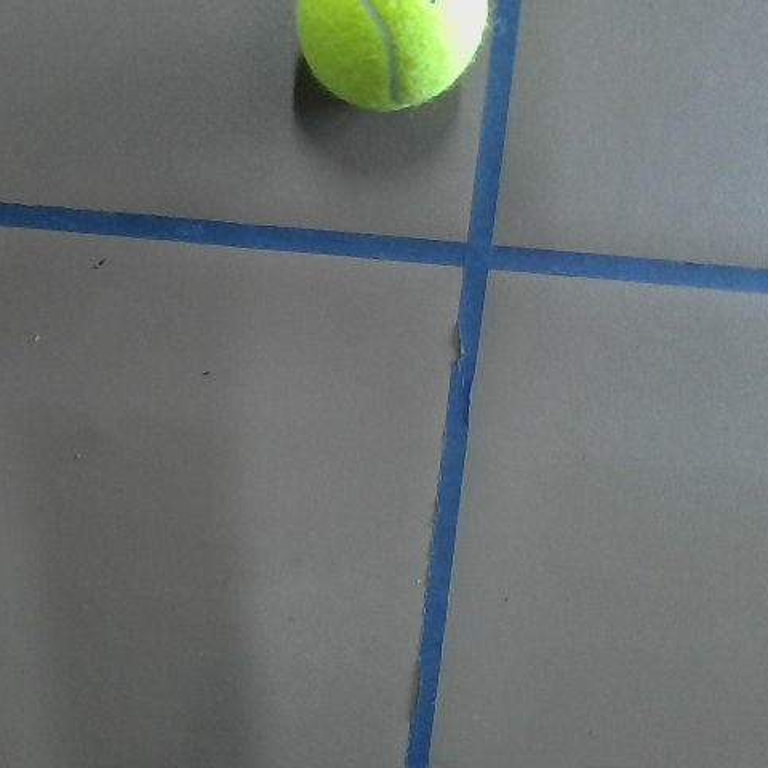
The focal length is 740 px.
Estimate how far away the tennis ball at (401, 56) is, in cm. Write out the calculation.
True span ≈ 6.0 cm
Endpoints: (304, 56), (474, 56)
Span in pixels = 474 - 304 = 170 px
Distance = focal length · true span / span in pixels = 740 · 6.0 / 170 = 26.1 cm
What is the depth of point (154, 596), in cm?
33.1
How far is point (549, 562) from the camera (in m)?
0.32
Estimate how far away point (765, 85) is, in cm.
29.9
